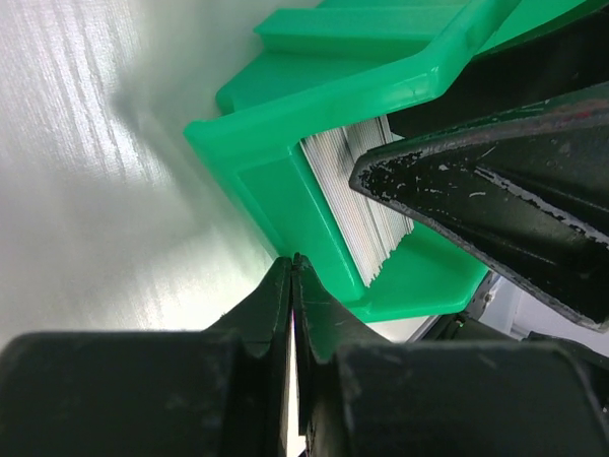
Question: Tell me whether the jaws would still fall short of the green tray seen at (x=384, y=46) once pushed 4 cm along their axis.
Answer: nope

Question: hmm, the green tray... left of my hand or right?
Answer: right

